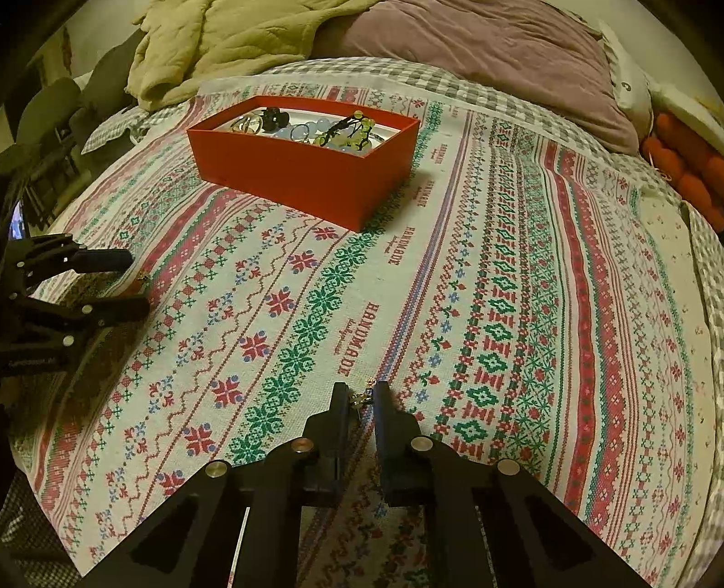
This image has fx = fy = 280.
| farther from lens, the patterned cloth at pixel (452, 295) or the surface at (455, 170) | The surface at (455, 170). |
